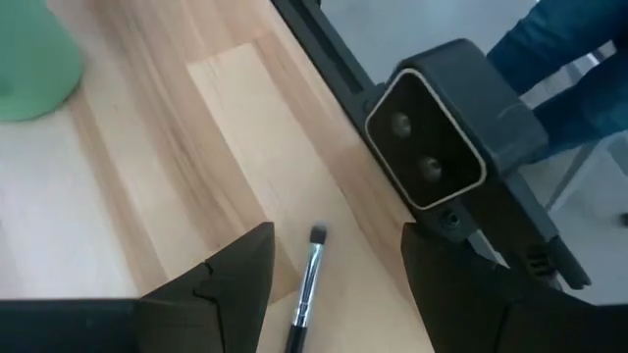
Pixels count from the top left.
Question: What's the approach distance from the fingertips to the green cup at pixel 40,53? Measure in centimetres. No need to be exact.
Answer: 3 centimetres

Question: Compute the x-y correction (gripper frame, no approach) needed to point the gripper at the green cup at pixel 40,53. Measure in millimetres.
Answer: 110 millimetres to the left; 59 millimetres up

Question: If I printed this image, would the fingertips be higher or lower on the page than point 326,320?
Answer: higher

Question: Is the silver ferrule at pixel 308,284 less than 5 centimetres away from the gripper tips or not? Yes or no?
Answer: yes

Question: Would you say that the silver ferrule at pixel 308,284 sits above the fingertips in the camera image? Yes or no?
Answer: no

